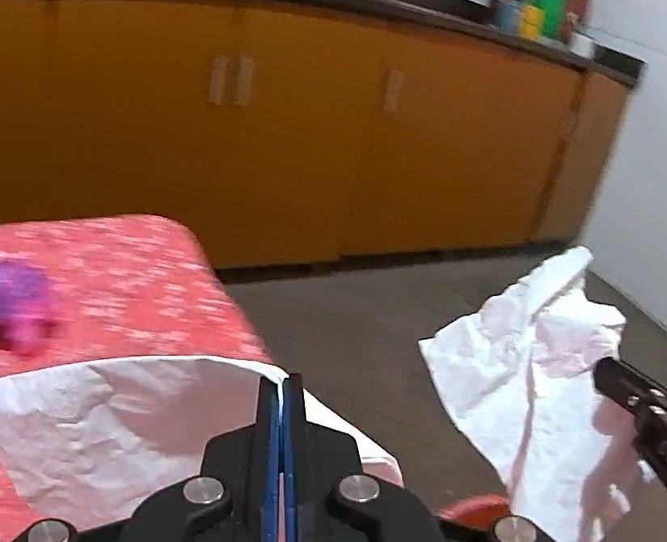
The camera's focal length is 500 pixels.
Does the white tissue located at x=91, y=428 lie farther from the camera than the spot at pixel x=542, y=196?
No.

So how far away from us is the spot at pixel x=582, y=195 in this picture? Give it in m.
1.80 m, roughly.

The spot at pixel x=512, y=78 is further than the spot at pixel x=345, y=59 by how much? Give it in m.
The spot at pixel x=512, y=78 is 0.25 m farther back.

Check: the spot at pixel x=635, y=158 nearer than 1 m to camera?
No.

